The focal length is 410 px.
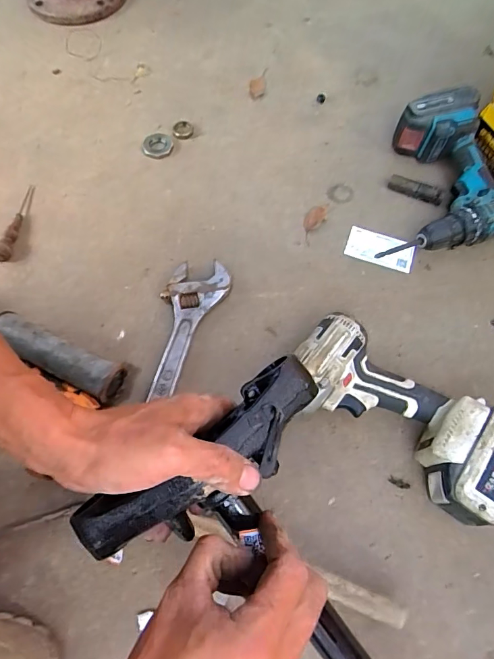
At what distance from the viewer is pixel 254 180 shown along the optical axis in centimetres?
62.1

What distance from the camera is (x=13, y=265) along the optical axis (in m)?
0.559

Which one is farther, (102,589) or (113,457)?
(102,589)

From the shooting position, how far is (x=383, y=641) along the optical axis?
15.53 inches

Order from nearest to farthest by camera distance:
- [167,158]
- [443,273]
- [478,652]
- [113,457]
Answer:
[113,457] → [478,652] → [443,273] → [167,158]

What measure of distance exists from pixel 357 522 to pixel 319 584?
0.647 feet

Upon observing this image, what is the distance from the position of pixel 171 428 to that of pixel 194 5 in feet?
2.928

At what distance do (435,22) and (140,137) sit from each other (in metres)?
0.592

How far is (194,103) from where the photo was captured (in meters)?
0.697

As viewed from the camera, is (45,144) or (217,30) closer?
(45,144)

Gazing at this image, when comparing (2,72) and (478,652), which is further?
(2,72)

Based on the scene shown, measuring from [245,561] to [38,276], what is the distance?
451mm

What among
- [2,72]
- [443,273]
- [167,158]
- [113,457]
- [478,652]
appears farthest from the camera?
[2,72]

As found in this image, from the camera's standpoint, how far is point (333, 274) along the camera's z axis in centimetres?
55.2

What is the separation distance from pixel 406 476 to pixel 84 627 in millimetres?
354

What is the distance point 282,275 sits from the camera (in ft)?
1.808

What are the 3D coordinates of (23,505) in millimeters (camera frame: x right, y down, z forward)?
(-235, 184, 435)

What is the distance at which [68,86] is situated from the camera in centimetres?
72.1

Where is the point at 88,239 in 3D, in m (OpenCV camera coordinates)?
(-0.223, -0.126, 0.581)

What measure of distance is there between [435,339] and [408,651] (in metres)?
0.326

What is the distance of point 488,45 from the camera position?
72.8 cm

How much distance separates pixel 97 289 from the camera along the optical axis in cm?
54.2

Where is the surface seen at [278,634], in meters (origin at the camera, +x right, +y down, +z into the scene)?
(0.017, 0.160, 0.218)
